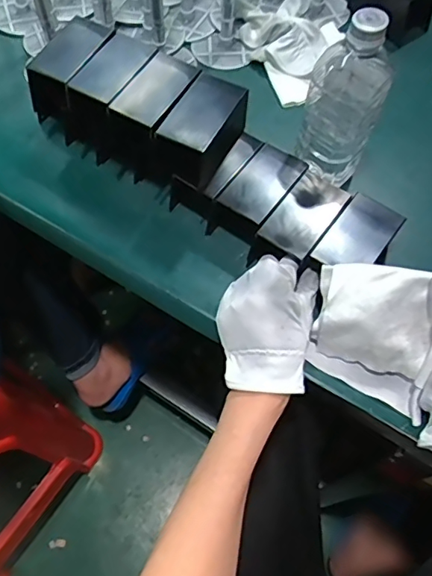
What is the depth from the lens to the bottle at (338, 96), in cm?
49.9
